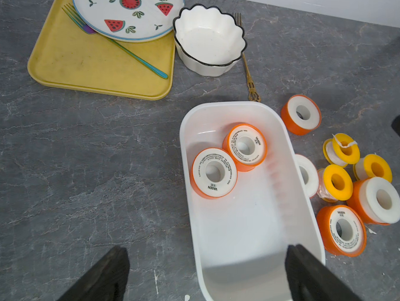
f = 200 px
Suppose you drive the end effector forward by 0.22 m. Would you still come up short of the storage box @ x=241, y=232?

no

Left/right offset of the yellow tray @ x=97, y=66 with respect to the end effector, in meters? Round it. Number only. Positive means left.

0.19

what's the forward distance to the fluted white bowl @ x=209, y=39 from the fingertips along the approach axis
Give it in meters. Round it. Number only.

0.39

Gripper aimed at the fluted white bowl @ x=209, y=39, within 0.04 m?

no

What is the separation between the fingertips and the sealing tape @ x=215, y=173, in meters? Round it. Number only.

0.21

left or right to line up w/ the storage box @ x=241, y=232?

right

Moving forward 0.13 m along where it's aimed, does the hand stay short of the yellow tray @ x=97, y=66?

yes

